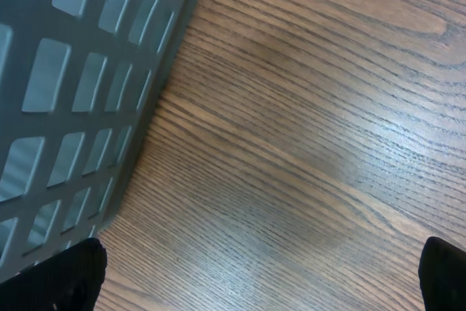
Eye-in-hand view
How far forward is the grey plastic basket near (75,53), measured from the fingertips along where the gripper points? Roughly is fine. about 4 centimetres
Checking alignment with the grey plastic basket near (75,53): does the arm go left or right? left
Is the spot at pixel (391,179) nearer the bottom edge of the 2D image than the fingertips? no
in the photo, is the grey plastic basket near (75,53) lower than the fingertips no
